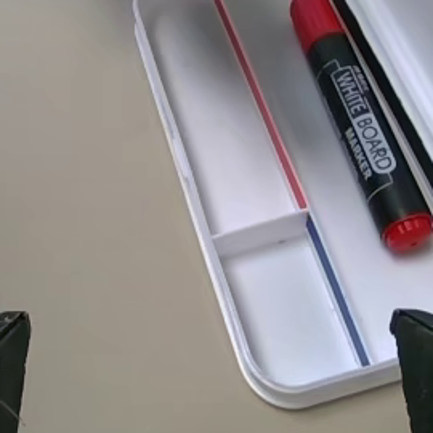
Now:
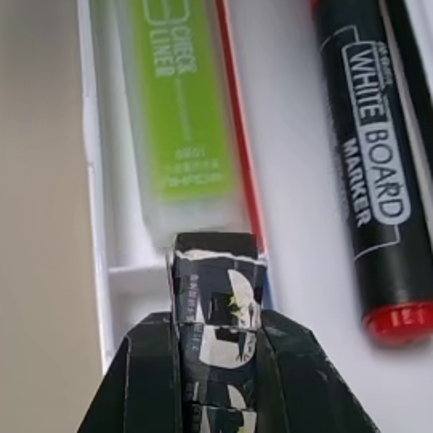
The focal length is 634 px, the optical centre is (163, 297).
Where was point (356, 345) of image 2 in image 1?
[383, 258]
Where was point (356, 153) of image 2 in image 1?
[354, 136]
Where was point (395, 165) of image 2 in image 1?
[380, 137]
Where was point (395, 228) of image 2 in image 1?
[388, 175]
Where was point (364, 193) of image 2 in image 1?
[364, 159]
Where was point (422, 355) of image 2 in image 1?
[426, 252]
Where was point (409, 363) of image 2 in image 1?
[419, 260]
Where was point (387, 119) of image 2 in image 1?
[369, 111]
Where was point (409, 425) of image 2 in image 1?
[427, 297]
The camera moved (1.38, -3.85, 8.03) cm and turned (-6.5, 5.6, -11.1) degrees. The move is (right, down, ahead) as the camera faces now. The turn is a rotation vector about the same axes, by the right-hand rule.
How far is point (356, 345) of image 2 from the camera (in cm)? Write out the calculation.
Match in image 1: (383, 258)
Lens distortion: small
Without the rotation = (383, 258) rotated by (6.5, -5.6, 11.1) degrees = (328, 224)
Disparity in y = 224 - 345 = -121 px
Pixels from centre = 224 - 297 = -73 px
Depth = (focal length · move down - pixels from centre · move ahead) / disparity = (634 · (-3.85) - (-73) · 8.03) / (-121) = (-2440.9 - (-586.19)) / (-121) = -1854.71 / (-121) = 15.3 cm
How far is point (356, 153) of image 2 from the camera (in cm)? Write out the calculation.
Match in image 1: (354, 136)
Lens distortion: small
Without the rotation = (354, 136) rotated by (6.5, -5.6, 11.1) degrees = (328, 97)
Disparity in y = 97 - 153 = -56 px
Pixels from centre = 97 - 297 = -200 px
Depth = (focal length · move down - pixels from centre · move ahead) / disparity = (634 · (-3.85) - (-200) · 8.03) / (-56) = (-2440.9 - (-1606)) / (-56) = -834.9 / (-56) = 14.9 cm
